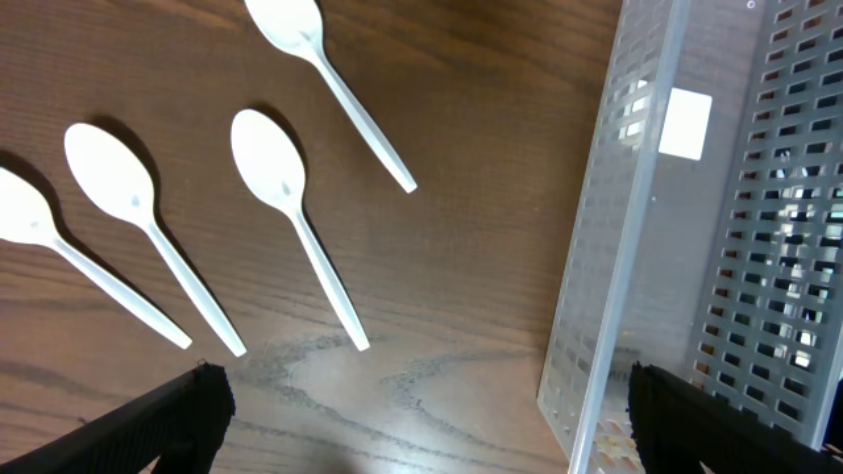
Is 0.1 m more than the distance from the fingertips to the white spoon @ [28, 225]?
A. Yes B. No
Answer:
B
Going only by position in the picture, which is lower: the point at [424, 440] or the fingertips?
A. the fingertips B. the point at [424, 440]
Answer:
B
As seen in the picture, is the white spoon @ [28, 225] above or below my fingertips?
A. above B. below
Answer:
A
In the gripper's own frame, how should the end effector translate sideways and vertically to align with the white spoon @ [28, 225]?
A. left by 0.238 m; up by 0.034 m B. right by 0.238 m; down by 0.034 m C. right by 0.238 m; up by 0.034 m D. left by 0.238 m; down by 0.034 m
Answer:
D
